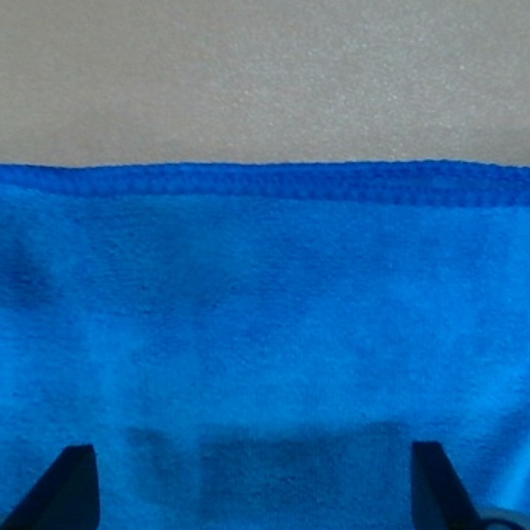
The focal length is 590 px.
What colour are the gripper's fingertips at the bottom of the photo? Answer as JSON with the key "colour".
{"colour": "black"}

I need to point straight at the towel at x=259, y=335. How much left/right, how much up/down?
right 2 millimetres, then up 37 millimetres

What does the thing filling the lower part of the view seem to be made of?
It seems to be made of a soft, fuzzy fabric, like microfibre.

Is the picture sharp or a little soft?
The picture is a little soft, with fine detail slightly blurred.

